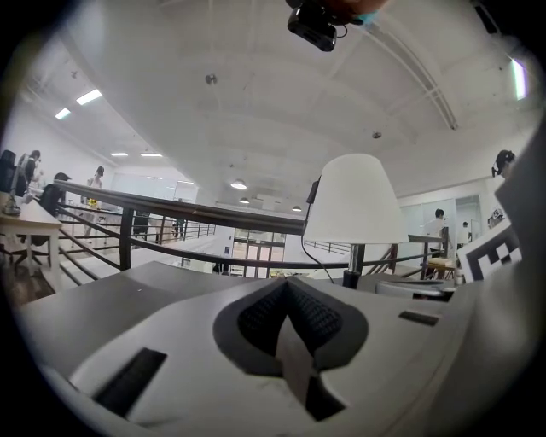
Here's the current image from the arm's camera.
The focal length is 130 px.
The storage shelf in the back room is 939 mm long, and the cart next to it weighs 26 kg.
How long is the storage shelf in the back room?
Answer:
The storage shelf is 939 mm long.
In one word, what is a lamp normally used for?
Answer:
Lighting
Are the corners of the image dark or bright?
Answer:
The corners of the image are dark.
camera to the black railing seen at (171, 205) distance pls
Answer:
50.9 centimeters
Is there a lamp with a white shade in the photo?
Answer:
Yes, there is.
